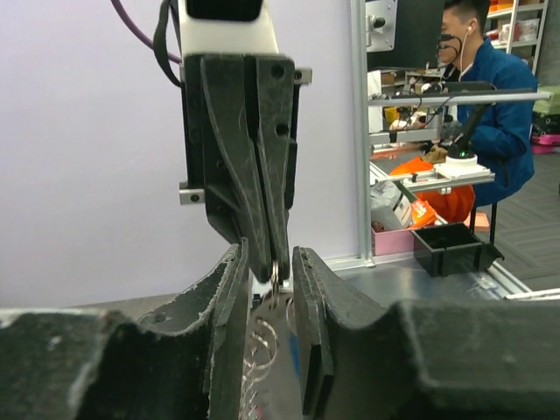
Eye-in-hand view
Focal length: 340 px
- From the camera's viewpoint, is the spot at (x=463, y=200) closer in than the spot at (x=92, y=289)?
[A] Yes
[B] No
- [B]
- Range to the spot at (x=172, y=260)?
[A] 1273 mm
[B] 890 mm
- [B]
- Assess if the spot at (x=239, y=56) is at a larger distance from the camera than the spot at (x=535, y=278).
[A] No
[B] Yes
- [A]
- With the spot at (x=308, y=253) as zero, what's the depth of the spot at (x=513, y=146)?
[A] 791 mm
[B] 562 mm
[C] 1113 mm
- [C]
